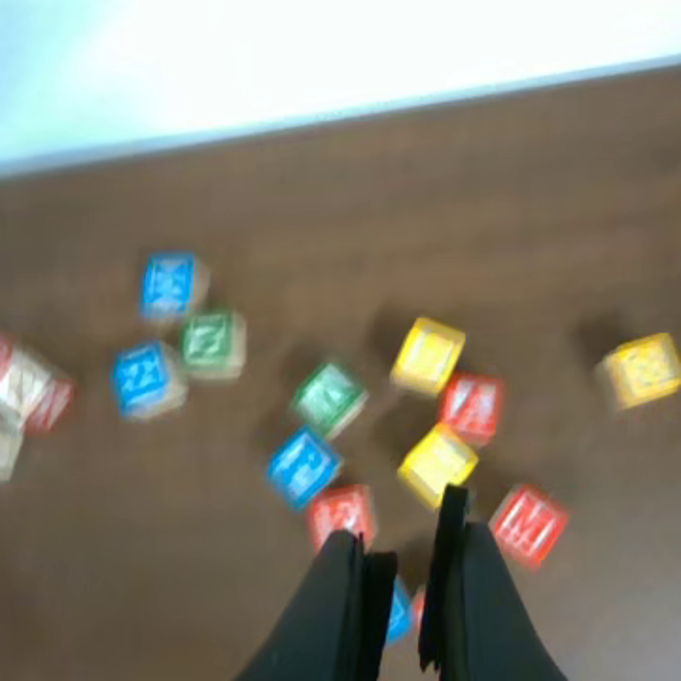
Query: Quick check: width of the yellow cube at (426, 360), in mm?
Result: roughly 30 millimetres
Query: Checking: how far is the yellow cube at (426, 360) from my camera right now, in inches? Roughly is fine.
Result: Estimated at 14 inches.
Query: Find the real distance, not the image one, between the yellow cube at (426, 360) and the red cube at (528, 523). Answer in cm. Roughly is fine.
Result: About 10 centimetres apart.
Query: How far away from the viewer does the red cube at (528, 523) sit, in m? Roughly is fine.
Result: About 0.33 metres from the camera.
